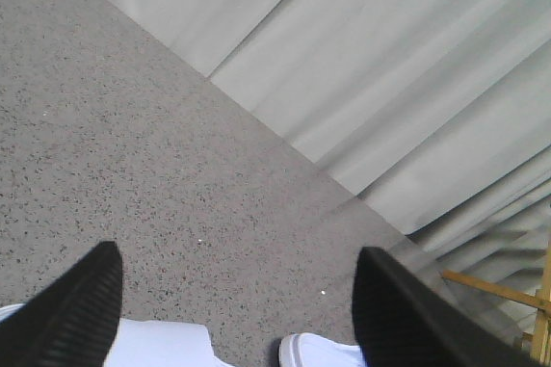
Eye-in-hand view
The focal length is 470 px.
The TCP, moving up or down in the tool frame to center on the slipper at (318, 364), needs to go 22.6cm down.
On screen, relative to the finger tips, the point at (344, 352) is lower.
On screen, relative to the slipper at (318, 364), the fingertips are higher.
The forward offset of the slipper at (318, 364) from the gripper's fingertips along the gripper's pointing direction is 19.6cm.
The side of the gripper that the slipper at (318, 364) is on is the right.
